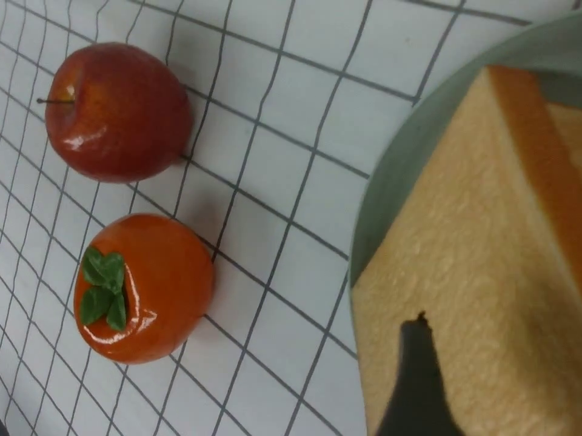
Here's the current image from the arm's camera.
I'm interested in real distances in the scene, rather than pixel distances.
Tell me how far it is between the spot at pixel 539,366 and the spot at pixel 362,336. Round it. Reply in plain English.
The 3D distance between the spot at pixel 539,366 and the spot at pixel 362,336 comes to 11 centimeters.
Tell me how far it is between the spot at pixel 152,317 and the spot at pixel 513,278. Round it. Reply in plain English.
The 3D distance between the spot at pixel 152,317 and the spot at pixel 513,278 comes to 22 centimeters.
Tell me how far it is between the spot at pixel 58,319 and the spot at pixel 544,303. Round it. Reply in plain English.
The 3D distance between the spot at pixel 58,319 and the spot at pixel 544,303 comes to 45 centimeters.
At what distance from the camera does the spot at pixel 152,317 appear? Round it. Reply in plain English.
The distance between the lens and the spot at pixel 152,317 is 31 centimeters.
